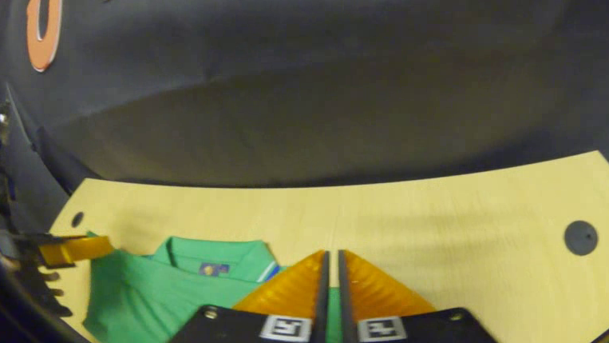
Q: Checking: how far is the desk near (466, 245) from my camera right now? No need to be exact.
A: 22 centimetres from the camera.
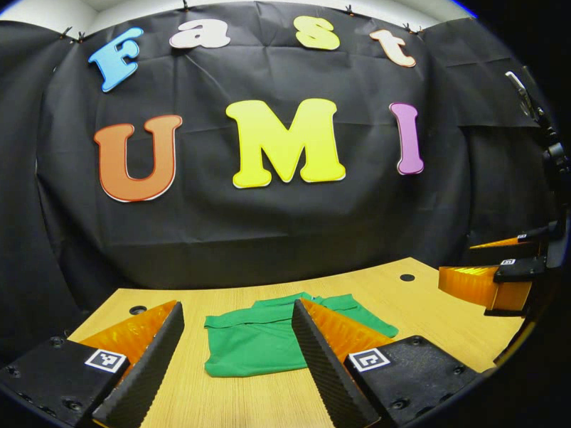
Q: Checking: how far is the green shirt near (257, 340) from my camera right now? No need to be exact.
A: 38 centimetres from the camera.
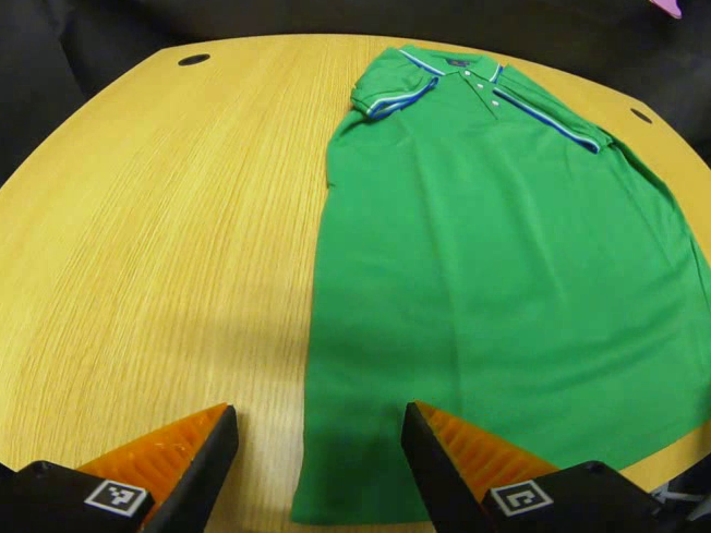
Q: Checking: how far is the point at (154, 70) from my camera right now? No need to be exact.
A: 41 centimetres from the camera.
